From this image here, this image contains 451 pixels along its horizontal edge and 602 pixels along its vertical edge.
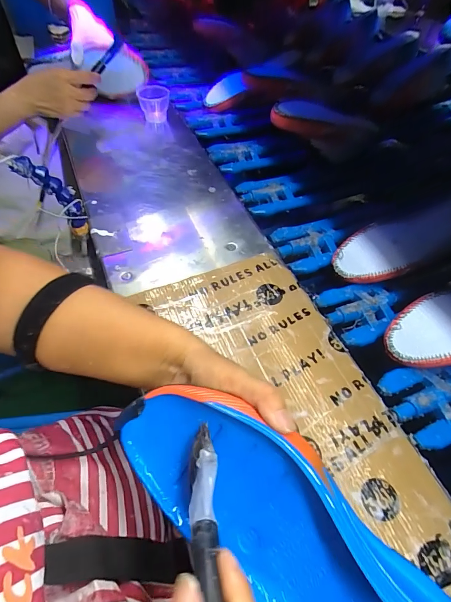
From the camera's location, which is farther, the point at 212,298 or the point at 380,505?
the point at 212,298

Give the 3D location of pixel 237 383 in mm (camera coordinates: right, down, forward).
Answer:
(8, 55, 230)

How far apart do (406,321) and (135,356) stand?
1.151ft

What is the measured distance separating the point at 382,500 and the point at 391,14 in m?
1.754

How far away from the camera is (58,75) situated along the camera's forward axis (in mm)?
556

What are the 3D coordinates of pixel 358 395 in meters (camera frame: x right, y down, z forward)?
(0.144, 0.102, 0.373)

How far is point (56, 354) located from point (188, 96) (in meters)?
0.793

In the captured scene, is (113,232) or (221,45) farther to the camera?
(221,45)

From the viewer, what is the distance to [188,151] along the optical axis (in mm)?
641

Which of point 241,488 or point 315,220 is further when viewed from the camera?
point 315,220

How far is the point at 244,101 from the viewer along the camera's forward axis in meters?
0.784

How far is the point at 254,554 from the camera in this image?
219 millimetres

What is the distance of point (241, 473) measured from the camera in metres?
0.226

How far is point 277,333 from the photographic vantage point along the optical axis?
41.6 centimetres

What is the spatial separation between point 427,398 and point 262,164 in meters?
0.535

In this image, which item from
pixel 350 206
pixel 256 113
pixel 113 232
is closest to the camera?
pixel 113 232

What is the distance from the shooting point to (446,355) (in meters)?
0.416

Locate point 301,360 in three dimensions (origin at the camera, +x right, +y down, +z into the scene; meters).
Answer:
(0.087, 0.068, 0.395)

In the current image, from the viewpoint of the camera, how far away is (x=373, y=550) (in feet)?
0.626

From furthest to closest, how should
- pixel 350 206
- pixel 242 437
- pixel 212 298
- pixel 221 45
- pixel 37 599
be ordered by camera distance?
pixel 221 45
pixel 350 206
pixel 212 298
pixel 242 437
pixel 37 599

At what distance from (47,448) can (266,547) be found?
219 millimetres

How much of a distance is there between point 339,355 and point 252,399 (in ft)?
0.706

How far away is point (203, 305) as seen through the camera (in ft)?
1.419
